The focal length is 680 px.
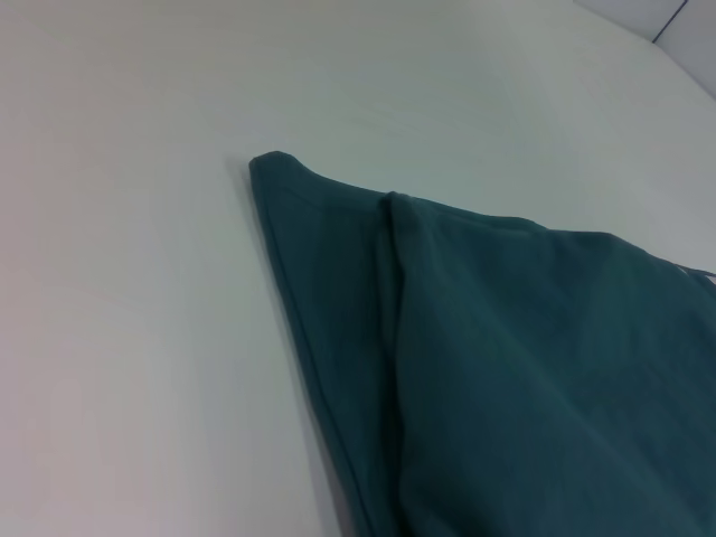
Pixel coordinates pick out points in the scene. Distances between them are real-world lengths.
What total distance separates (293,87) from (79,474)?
0.922ft

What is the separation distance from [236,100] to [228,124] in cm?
2.8

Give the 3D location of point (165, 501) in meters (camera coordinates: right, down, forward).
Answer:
(-0.051, 0.063, 0.188)

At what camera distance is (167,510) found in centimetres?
18.7

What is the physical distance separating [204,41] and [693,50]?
0.982 meters

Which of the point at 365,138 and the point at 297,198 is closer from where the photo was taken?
the point at 297,198

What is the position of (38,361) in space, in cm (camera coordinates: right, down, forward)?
(-9.1, 2.6, 20.0)

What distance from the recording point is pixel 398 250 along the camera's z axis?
11.59 inches

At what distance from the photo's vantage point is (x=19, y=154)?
0.843 ft

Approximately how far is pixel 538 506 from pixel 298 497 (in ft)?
0.244

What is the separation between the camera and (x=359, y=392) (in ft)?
0.810

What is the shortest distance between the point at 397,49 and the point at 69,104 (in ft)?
1.026

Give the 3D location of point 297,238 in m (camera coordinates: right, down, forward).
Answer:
(-0.023, -0.015, 0.294)

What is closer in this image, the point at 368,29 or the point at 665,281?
the point at 665,281

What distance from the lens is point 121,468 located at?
0.189 m

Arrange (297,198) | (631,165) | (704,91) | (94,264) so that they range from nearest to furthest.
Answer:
(94,264), (297,198), (631,165), (704,91)

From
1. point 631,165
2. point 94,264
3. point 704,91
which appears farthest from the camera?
point 704,91

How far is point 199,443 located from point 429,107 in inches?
13.49

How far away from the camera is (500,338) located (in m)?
0.274

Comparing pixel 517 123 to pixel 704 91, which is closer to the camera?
pixel 517 123

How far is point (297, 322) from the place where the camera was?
26.2 cm

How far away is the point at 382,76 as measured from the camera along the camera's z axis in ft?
1.600

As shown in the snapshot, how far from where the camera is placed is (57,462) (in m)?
0.182
